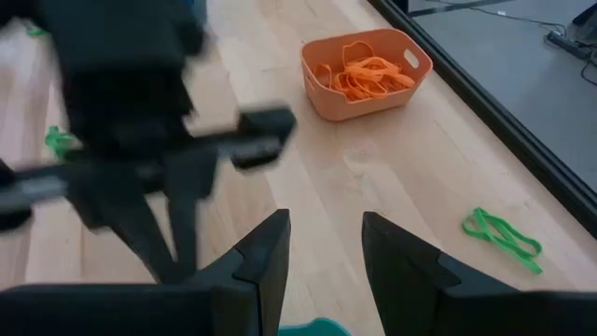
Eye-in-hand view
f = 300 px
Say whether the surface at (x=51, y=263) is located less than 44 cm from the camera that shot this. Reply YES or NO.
YES.
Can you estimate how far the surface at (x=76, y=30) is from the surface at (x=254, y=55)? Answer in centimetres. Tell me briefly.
37.4 cm
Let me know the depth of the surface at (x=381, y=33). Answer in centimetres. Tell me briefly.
About 41.0 cm from the camera.
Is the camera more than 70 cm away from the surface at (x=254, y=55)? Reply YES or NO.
NO.
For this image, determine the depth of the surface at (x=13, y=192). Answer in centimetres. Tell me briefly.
Close to 13.8 cm.
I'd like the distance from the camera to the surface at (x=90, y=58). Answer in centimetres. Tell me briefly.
Approximately 11.1 cm.
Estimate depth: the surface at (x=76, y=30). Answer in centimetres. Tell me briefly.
Somewhere near 11.0 cm.
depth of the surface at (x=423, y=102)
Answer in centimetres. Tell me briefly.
It's about 41.8 cm away.
